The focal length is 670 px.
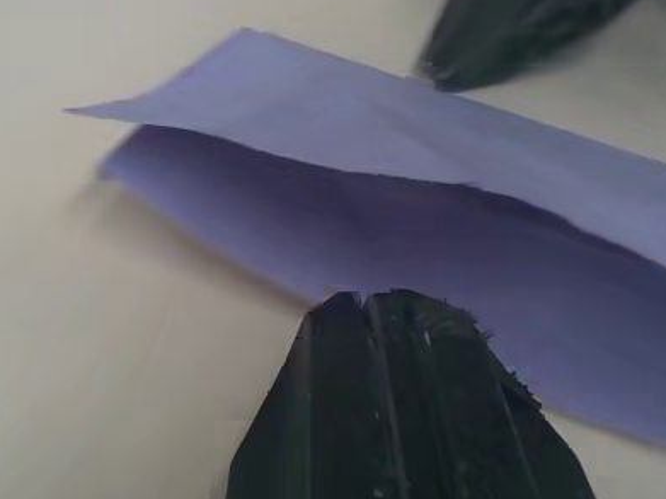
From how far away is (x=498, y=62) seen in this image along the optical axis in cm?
14.2

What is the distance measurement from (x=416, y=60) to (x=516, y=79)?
0.077 ft

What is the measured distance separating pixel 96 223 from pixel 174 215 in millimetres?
14

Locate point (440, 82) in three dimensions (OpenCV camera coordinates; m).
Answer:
(0.023, -0.036, 0.146)

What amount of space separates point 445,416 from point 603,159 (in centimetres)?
9.8

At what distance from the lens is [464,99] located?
0.484 ft

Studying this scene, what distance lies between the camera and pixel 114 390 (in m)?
0.097

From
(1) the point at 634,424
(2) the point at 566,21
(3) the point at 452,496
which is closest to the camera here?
(3) the point at 452,496

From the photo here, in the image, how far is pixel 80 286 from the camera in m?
0.106

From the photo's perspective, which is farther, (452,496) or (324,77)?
(324,77)

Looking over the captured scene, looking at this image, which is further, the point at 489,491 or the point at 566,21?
the point at 566,21

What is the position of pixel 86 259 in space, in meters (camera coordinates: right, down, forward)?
(-0.040, 0.002, 0.109)

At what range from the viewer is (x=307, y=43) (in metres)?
0.150

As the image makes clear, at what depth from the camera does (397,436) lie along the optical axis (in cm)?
6.0

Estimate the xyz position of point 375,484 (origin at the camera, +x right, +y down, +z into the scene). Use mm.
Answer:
(4, 20, 57)

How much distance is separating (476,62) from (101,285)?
87mm

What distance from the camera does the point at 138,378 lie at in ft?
0.321

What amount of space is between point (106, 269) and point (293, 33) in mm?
74

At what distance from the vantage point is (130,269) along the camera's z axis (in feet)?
0.355

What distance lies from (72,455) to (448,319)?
55 millimetres

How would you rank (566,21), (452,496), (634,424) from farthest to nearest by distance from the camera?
(566,21)
(634,424)
(452,496)

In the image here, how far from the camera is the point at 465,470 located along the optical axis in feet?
0.191
